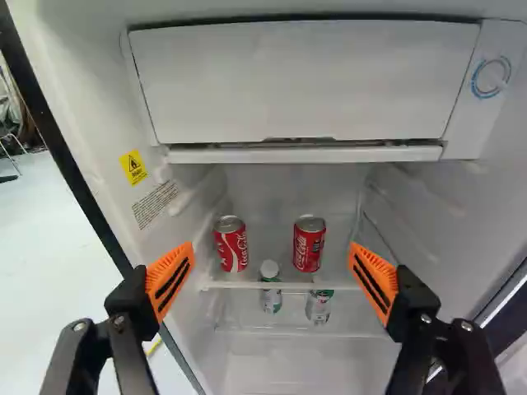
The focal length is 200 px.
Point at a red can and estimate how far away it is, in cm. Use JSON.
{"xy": [229, 228], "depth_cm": 34.6}
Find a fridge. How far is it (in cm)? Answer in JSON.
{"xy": [268, 113], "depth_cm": 21.2}
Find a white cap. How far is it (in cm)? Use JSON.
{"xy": [269, 269], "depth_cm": 43.5}
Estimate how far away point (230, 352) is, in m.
0.555
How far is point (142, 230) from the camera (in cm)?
22.5
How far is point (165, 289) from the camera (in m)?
0.133
